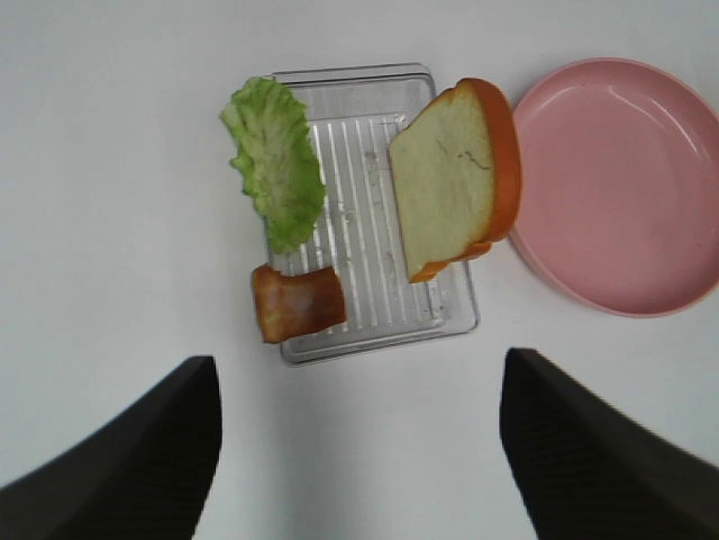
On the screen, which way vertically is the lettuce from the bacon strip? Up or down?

up

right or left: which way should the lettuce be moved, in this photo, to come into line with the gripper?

right

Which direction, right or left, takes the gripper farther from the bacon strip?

right

